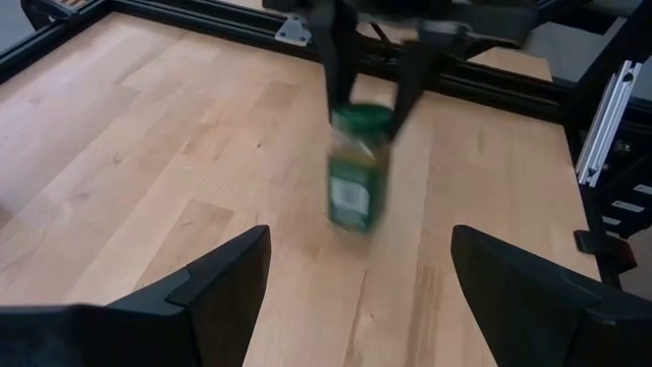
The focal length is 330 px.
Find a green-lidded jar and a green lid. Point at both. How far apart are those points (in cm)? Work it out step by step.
Green-lidded jar: pixel (359, 157), depth: about 24.2 cm
Green lid: pixel (361, 118), depth: about 23.2 cm
Gap across the image: about 2.6 cm
Depth gap = 24.2 - 23.2 = 1.0 cm
Straight-line distance = sqrt(gap across the image^2 + depth gap^2) = sqrt(2.6^2 + 1.0^2) = 2.8 cm
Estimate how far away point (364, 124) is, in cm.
23.1
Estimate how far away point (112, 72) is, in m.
0.44
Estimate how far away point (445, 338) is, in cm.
27.9
